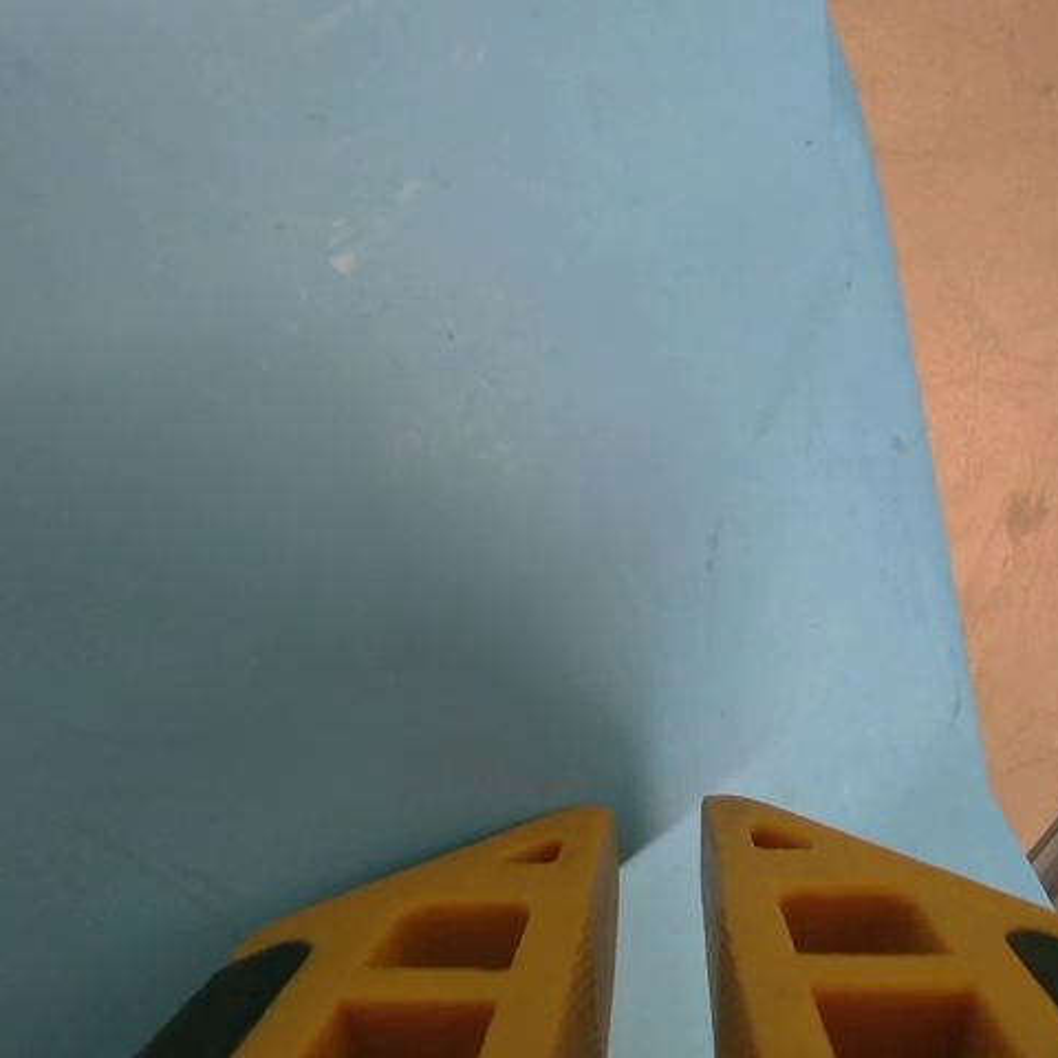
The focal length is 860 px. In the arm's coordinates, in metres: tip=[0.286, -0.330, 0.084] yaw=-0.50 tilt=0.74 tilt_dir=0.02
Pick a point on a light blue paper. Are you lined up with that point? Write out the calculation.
Light blue paper: at (433, 400)
Spot straight below the gripper: (648, 837)
Gap right in the picture ≈ -0.026 m
Gap up in the picture ≈ 0.046 m
Picture right, in the arm's axes = (cos(yaw), sin(yaw)) = (cos(-0.50), sin(-0.50)) = (0.878, -0.479)
Picture up, in the arm's axes = (-sin(yaw), cos(yaw)) = (0.479, 0.878)
Move = gap right × picture right + gap up × picture up = -0.026 × (0.878, -0.479) + 0.046 × (0.479, 0.878) = (-0.001, 0.053) m
New position = tip + move = (0.286, -0.330) + (-0.001, 0.053) = (0.285, -0.277) m
Distance to move = √((-0.001)² + 0.053²) = 0.053 m
Lined up (within 0.02 m)? 0.053 ≥ 0.02, so no
